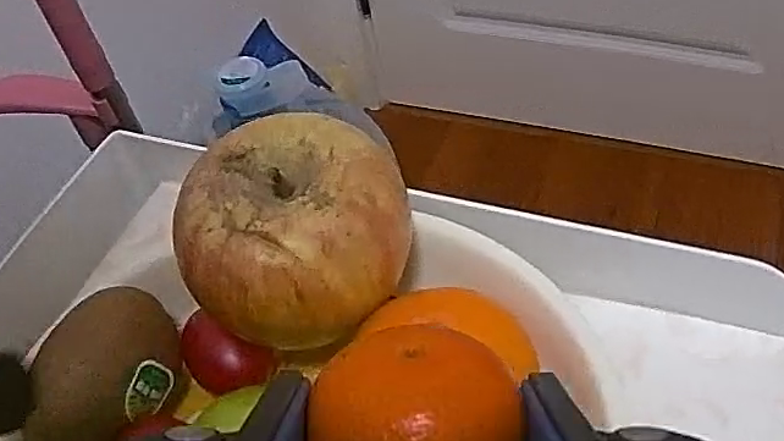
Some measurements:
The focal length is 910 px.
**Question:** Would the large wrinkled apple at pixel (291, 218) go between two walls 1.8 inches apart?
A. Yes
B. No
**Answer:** B

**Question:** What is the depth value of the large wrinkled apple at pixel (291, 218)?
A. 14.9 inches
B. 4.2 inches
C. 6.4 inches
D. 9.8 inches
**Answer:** D

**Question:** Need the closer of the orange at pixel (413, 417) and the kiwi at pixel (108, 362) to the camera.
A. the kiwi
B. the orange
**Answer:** B

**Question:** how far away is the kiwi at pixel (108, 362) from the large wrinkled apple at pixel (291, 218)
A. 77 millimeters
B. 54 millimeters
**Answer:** A

